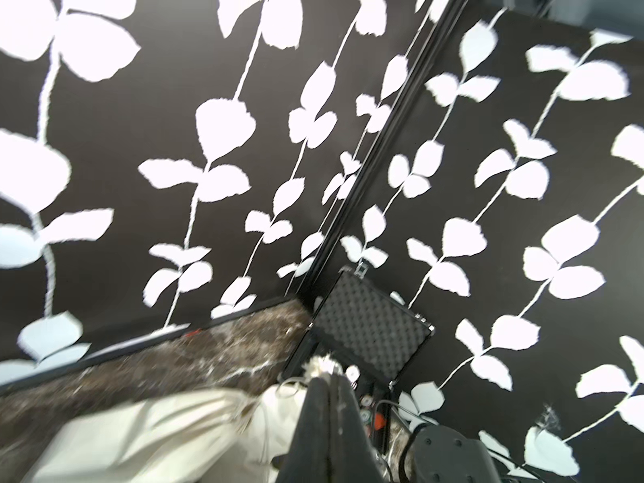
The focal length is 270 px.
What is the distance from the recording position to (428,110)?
72.8cm

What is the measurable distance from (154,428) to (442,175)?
0.776 metres

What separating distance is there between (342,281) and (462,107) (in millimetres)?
536

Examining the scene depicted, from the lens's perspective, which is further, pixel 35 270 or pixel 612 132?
pixel 612 132

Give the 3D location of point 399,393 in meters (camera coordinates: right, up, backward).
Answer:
(0.238, -0.434, -0.832)

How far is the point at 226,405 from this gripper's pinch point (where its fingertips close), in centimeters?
43.2

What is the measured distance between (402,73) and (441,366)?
0.752 metres

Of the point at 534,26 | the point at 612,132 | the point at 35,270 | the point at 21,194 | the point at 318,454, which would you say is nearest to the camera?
the point at 318,454

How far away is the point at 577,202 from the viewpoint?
21.59 inches

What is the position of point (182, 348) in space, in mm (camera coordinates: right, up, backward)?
(-320, -231, -640)

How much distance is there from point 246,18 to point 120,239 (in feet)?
1.268

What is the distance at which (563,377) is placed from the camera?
58.4cm

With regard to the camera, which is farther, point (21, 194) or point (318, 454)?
point (21, 194)

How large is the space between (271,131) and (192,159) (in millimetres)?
159

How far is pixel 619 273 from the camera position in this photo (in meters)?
0.517

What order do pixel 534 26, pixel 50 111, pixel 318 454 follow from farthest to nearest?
pixel 534 26 → pixel 50 111 → pixel 318 454

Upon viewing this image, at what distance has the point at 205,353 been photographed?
2.147 ft

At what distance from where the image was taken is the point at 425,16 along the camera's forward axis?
63.6 centimetres

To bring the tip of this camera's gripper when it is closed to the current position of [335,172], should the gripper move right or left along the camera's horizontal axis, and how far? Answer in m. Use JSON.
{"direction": "right", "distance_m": 0.035}

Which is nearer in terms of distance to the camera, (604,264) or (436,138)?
(604,264)

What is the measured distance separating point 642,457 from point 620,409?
3.24 inches

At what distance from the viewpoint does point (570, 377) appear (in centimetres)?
57.8

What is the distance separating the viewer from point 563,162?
1.830ft

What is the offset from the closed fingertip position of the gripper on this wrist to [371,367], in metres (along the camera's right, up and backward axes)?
(0.146, -0.304, -0.719)

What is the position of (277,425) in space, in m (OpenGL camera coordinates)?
(-0.082, -0.316, -0.507)

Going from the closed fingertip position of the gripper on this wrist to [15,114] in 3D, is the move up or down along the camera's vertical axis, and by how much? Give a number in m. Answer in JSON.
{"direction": "up", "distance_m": 0.179}

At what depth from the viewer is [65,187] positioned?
1.221ft
